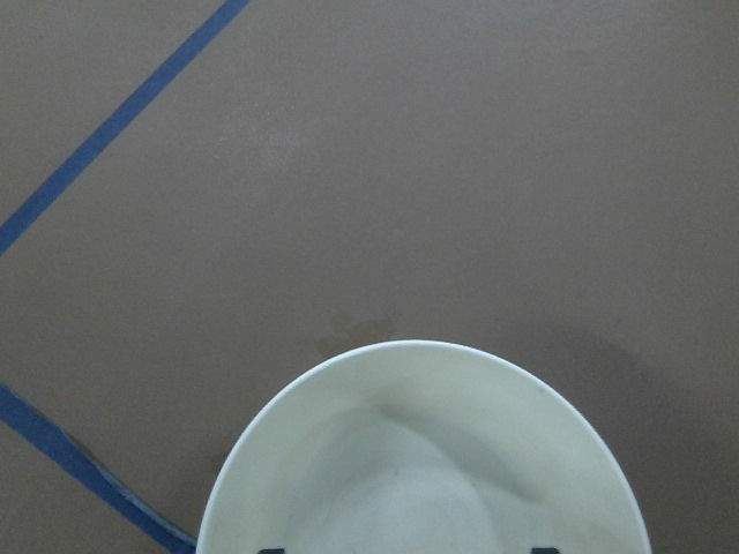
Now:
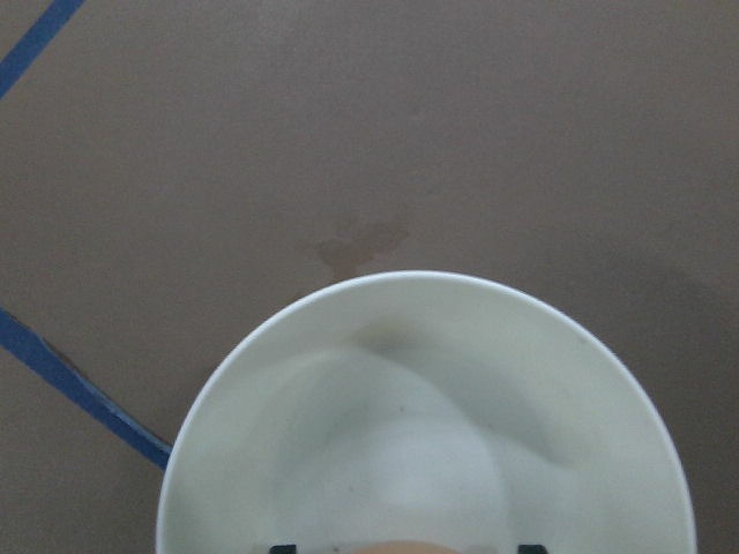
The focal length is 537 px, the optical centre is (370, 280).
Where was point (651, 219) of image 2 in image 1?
[602, 314]
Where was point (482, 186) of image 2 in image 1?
[457, 287]
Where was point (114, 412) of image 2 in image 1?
[128, 499]
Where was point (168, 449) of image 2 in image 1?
[177, 534]
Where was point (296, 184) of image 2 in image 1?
[298, 287]
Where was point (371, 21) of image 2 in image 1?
[360, 153]
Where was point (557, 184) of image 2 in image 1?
[520, 285]
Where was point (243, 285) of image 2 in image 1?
[250, 377]
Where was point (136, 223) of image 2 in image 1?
[156, 323]
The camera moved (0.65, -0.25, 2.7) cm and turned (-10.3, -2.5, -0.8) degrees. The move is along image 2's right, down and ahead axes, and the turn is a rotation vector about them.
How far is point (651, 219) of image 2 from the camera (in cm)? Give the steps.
Match in image 1: (602, 314)
Lens distortion: small
Corrected for the turn = (602, 314) rotated by (10.3, 2.5, 0.8) degrees = (632, 220)
Shift in x = 632 − 651 = -19 px
Pixels from centre = 632 − 370 = 262 px
Depth = (focal length × move right − pixels from centre × move ahead) ÷ shift = (537 × 0.65 − 262 × 2.7) ÷ (-19) = (349.05 − 707.4) ÷ (-19) = -358.35 ÷ (-19) = 18.9 cm
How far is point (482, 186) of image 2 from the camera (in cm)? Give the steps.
Match in image 1: (457, 287)
Lens distortion: small
Corrected for the turn = (457, 287) rotated by (10.3, 2.5, 0.8) degrees = (483, 191)
Shift in y = 191 − 186 = 5 px, too small to triangulate
Estimated depth ≈ 18.6 cm
